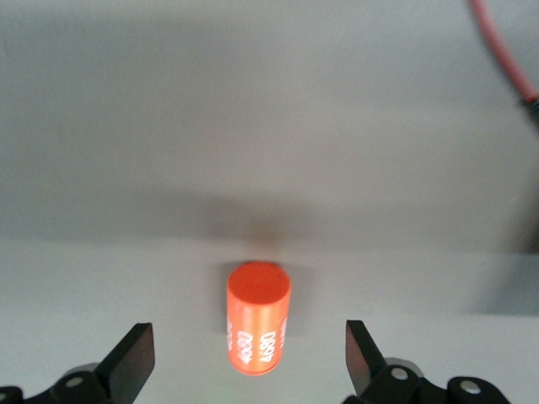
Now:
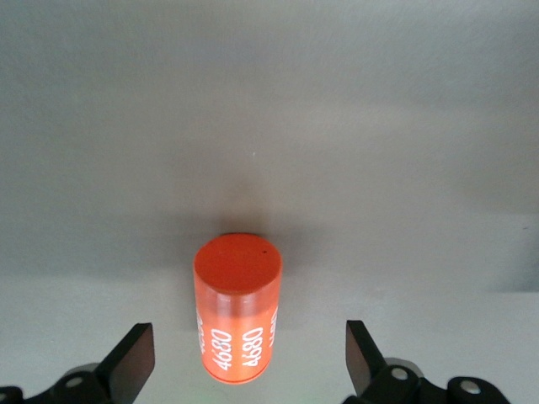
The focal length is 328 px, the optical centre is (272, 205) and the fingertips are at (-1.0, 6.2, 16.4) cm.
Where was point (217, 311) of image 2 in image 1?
[243, 319]
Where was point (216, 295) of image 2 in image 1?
[242, 306]
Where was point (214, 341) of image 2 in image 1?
[239, 341]
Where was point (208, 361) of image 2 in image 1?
[234, 356]
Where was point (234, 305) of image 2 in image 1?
[255, 314]
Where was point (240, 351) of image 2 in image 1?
[258, 349]
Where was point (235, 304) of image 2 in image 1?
[256, 314]
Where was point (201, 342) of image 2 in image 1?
[230, 342]
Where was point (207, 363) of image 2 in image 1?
[233, 357]
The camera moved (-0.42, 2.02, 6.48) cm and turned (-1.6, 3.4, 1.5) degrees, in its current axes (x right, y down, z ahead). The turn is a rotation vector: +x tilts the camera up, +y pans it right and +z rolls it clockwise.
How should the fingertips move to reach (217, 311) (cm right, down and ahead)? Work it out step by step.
Match in image 1: (243, 319)
Lens distortion: small
Without the rotation = (243, 319) rotated by (1.6, -3.4, -1.5) degrees = (226, 311)
Parallax in x = 226 - 217 = 9 px, too small to triangulate
Depth ≈ 16.3 cm
Right of the camera = (x - centre x) * depth / focal length = (217 - 272) * 16.3 / 328 = -2.7 cm
Down from the camera = (y - centre y) * depth / focal length = (311 - 205) * 16.3 / 328 = 5.3 cm
Offset = (right, down, depth) - fingertips = (-2.7, 5.3, 16.3) - (-1.0, 6.2, 16.4) = (-1.7, -0.9, -0.1) cm
Between the fingers? yes
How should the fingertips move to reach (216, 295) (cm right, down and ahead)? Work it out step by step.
Match in image 1: (242, 306)
Lens distortion: small
Without the rotation = (242, 306) rotated by (1.6, -3.4, -1.5) degrees = (225, 298)
Parallax in x = 225 - 216 = 9 px, too small to triangulate
Depth ≈ 15.8 cm
Right of the camera = (x - centre x) * depth / focal length = (216 - 272) * 15.8 / 328 = -2.7 cm
Down from the camera = (y - centre y) * depth / focal length = (295 - 205) * 15.8 / 328 = 4.3 cm
Offset = (right, down, depth) - fingertips = (-2.7, 4.3, 15.8) - (-1.0, 6.2, 16.4) = (-1.7, -1.9, -0.6) cm
Between the fingers? no
